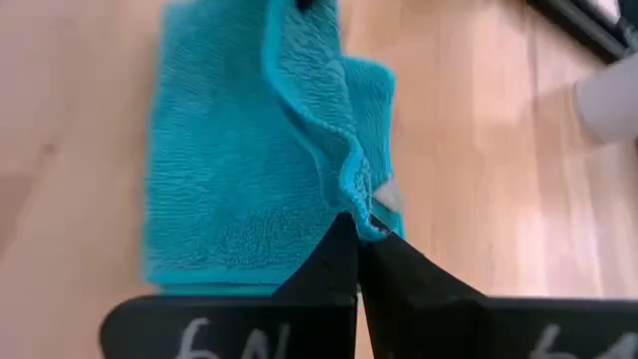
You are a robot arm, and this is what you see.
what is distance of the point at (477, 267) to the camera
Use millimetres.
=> Its depth is about 268 mm.
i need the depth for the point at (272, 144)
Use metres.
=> Roughly 0.185 m.
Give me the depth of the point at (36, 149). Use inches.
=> I'd estimate 5.9 in.
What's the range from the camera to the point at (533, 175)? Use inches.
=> It's roughly 13.5 in from the lens.
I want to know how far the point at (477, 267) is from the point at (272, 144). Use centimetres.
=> I get 20.1 cm.
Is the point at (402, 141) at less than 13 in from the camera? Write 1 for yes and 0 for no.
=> 1
